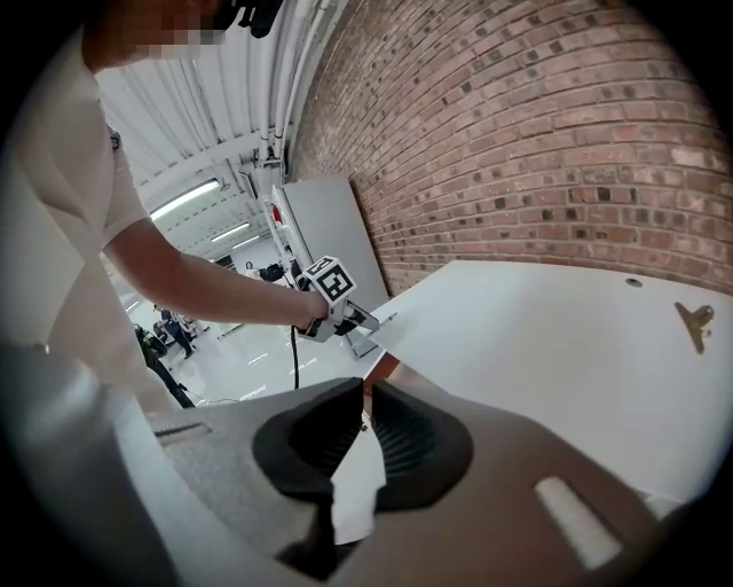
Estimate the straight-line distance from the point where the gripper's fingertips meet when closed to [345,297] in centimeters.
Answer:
22.8

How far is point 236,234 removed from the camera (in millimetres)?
4115

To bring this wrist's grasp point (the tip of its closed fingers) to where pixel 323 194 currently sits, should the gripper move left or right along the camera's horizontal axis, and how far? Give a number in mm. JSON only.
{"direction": "left", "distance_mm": 301}

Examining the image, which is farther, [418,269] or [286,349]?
[286,349]

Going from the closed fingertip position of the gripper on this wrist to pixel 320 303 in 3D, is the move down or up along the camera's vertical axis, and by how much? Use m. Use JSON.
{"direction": "up", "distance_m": 0.035}

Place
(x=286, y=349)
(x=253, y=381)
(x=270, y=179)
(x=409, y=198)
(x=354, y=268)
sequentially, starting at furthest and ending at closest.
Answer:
(x=270, y=179) → (x=286, y=349) → (x=253, y=381) → (x=354, y=268) → (x=409, y=198)

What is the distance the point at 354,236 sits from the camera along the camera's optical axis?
131.1 centimetres

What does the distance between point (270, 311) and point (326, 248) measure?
1030 mm

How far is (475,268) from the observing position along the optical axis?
63.8 cm

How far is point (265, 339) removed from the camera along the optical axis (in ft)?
8.51

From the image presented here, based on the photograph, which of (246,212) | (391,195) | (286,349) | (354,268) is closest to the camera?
(391,195)

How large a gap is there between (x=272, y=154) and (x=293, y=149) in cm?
32.6

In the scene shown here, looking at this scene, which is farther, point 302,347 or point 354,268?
point 302,347

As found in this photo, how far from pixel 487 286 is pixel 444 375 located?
368 millimetres

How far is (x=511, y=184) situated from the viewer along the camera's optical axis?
0.45 m

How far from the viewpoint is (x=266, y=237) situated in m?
4.52

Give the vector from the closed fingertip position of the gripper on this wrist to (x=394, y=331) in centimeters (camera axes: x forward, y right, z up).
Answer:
(36.4, 8.7, -5.4)

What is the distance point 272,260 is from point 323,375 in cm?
438.6

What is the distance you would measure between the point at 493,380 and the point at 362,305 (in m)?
1.23

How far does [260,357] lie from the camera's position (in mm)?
2113

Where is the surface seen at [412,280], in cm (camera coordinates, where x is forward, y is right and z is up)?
(124.5, 34.6, 9.8)

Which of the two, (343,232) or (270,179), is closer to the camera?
(343,232)

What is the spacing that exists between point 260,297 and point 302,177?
2.67 metres

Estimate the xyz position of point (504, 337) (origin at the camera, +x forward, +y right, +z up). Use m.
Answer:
(0.301, 0.291, -0.093)

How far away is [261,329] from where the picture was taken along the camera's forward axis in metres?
3.06

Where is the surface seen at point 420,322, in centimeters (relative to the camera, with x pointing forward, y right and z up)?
(46.3, 15.2, -8.1)

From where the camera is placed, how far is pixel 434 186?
2.406ft
